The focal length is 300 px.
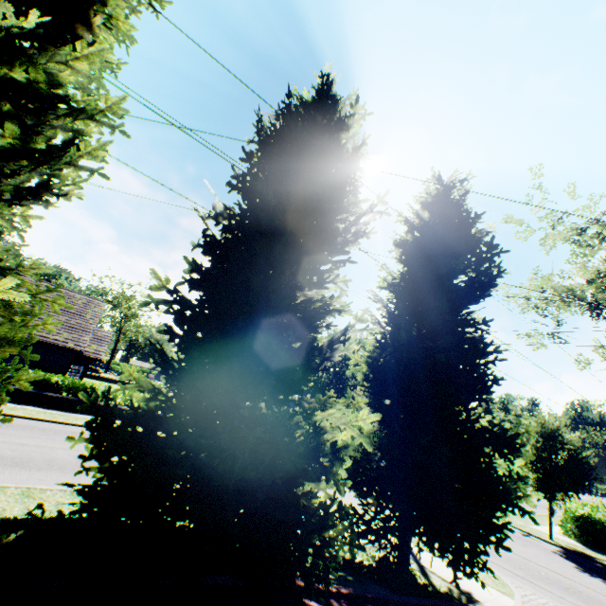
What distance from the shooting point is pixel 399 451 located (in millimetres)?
6723

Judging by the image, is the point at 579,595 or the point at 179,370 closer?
the point at 179,370

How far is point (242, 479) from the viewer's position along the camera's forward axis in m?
4.62

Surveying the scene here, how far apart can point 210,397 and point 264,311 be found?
192 centimetres

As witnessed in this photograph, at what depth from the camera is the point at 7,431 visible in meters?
11.4

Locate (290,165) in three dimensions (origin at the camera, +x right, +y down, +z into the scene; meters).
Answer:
(-0.27, -2.90, 6.38)

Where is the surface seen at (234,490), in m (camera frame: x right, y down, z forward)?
(-1.00, 2.73, 4.42)

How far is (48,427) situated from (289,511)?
14.6m

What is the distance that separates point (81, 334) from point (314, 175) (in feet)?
76.1

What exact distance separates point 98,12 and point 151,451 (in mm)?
6745

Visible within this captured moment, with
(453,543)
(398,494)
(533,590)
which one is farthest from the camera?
(533,590)

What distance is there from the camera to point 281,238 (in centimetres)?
523

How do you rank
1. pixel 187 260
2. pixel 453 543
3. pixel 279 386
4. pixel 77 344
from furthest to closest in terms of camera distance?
pixel 77 344, pixel 453 543, pixel 187 260, pixel 279 386

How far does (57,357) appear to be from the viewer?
782 inches

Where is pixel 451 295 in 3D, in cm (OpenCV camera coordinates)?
(479, -23, 980)

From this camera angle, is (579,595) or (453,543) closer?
(453,543)

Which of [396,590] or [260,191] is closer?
[260,191]

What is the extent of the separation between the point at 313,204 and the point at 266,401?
12.5 feet

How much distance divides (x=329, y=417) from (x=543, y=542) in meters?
18.2

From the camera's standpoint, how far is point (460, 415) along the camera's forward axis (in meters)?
8.30

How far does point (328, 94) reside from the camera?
641 centimetres

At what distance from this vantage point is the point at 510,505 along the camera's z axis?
22.0 feet

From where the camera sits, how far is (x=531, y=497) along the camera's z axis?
685 centimetres
